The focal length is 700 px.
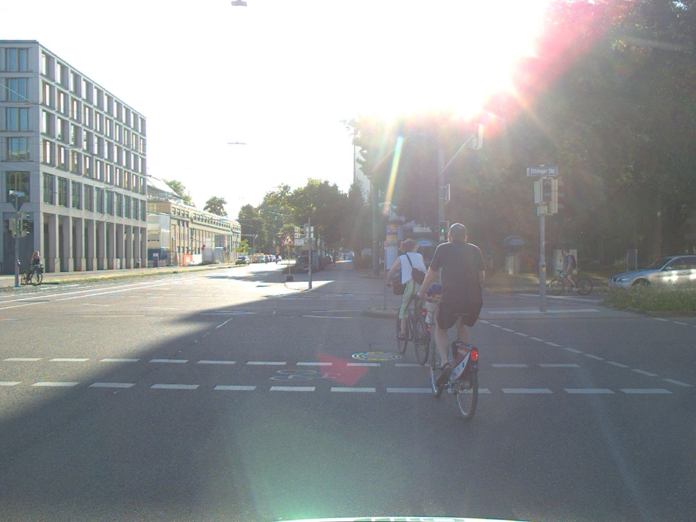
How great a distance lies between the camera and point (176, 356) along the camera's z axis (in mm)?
10521

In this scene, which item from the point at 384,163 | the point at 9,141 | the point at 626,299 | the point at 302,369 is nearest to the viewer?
the point at 302,369

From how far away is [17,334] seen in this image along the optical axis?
43.6 ft

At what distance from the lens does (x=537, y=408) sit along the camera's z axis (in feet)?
23.6

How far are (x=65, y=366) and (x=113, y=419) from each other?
11.1 ft

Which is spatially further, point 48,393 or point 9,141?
point 9,141

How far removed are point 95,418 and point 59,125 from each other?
79.8 meters

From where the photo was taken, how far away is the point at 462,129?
37.1 metres

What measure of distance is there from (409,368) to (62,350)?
18.0 ft

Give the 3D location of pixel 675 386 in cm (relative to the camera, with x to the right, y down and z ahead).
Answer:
(392, 143, 828)

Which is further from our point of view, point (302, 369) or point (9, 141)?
point (9, 141)

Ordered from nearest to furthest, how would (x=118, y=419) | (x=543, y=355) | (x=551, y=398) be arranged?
(x=118, y=419) → (x=551, y=398) → (x=543, y=355)

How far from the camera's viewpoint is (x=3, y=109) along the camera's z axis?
7368 cm

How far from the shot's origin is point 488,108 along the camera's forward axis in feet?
127

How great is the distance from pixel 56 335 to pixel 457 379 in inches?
351

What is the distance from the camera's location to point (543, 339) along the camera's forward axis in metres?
12.4

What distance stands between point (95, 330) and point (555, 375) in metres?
9.05

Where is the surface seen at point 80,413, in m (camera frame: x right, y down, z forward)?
(-2.57, 1.39, 6.86)

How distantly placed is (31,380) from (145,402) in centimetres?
206

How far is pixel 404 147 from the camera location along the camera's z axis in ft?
139

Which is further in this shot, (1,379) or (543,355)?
(543,355)

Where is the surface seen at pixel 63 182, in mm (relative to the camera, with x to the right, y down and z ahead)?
(-31894, -8367, 80005)

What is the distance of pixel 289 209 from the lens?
7283 cm
